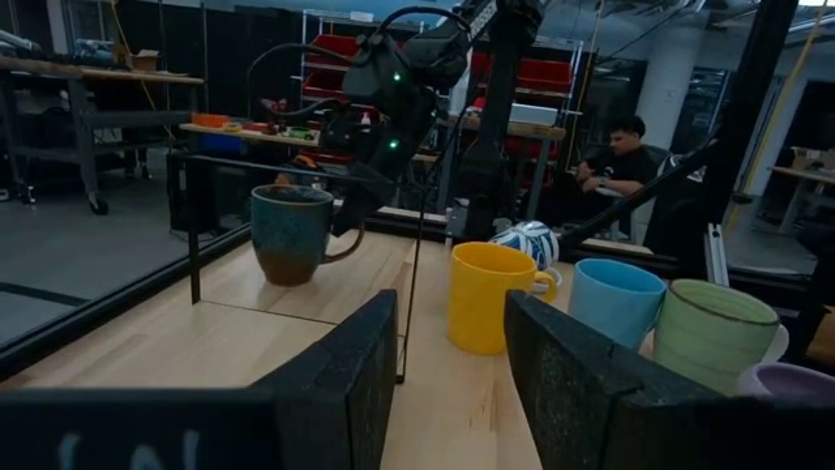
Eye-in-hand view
Operator: The dark teal speckled mug, relative to the gripper: left side or right side?
Robot: left
Operator: Compute the depth of the dark teal speckled mug in camera coordinates. I need it in millimetres. No need to be exact. Write numbers in words.
Robot: four hundred ninety-two millimetres
